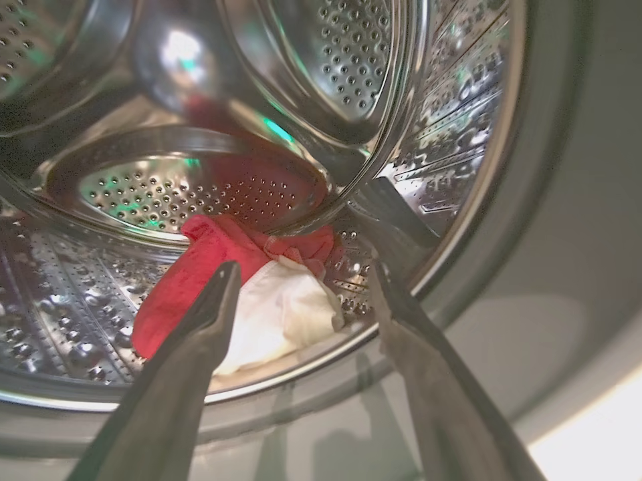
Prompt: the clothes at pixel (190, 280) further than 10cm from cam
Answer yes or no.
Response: Yes.

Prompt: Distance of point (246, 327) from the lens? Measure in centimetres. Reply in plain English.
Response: In this image, the depth of point (246, 327) is roughly 23.7cm.

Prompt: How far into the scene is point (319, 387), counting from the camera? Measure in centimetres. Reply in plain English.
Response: Measured from the camera, point (319, 387) is 20.2cm away.

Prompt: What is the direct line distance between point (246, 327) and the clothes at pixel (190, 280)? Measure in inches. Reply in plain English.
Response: Going straight from point (246, 327) to the clothes at pixel (190, 280) covers 2.8in.

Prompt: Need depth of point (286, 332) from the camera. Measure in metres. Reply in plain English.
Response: Point (286, 332) has a depth from the camera of 0.238m.

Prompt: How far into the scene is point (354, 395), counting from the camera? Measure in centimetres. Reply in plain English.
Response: Measured from the camera, point (354, 395) is 18.2cm away.

